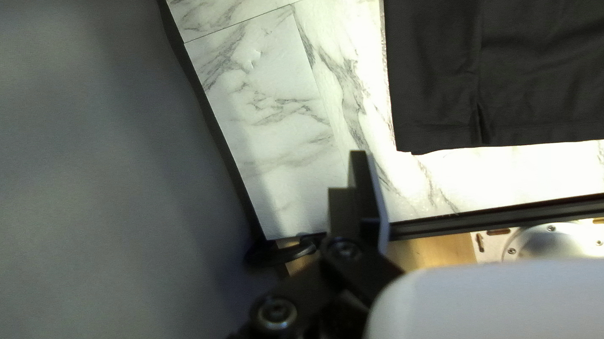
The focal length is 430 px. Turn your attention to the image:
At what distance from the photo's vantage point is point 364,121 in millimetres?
542

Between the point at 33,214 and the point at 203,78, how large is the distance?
274 mm

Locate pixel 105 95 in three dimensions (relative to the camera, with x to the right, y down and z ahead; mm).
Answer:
(-215, -82, 485)

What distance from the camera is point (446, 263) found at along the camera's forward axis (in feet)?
1.931

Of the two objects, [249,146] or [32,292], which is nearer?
[32,292]

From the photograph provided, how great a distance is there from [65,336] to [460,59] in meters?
0.476

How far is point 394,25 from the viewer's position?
47.8 cm

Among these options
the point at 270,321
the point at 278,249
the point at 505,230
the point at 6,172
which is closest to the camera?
the point at 270,321

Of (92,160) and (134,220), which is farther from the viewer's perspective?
(134,220)

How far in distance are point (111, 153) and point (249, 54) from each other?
204 millimetres

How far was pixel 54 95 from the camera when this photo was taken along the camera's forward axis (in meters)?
0.431

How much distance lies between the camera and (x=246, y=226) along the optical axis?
2.199 ft

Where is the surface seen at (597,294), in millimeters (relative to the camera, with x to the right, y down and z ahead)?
(51, 22, 74)

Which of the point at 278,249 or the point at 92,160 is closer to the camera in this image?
the point at 92,160

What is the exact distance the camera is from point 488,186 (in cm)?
52.9

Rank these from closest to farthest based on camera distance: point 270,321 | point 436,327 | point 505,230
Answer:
point 436,327 < point 270,321 < point 505,230

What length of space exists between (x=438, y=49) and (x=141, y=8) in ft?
1.204

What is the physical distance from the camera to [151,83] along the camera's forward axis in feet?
1.796

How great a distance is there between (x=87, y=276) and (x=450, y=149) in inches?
16.50

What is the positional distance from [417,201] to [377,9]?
0.803ft

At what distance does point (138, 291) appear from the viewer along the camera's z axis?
477 millimetres

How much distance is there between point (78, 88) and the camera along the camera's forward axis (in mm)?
455

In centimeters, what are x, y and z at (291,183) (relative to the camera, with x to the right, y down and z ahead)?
(-1.4, 2.0, 61.3)
